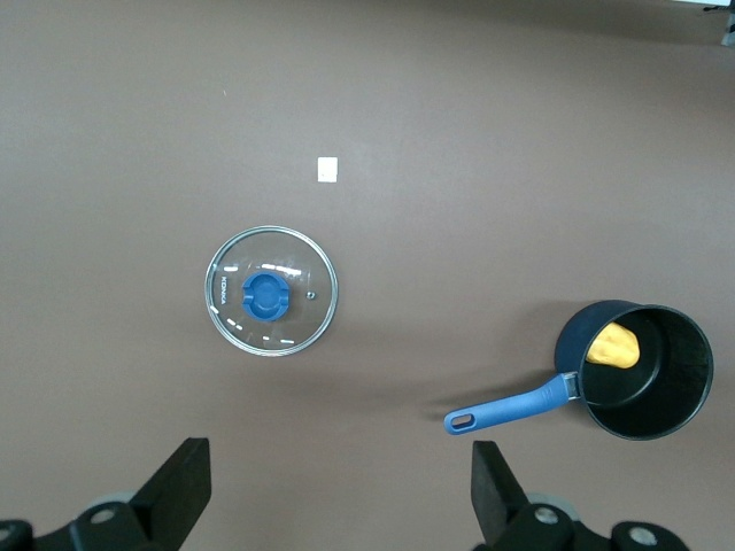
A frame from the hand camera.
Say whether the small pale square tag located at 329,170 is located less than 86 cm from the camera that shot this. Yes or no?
yes

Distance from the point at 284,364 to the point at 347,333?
about 9.5 cm

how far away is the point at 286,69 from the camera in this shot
about 55.7 cm

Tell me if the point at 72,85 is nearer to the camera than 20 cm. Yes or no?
no

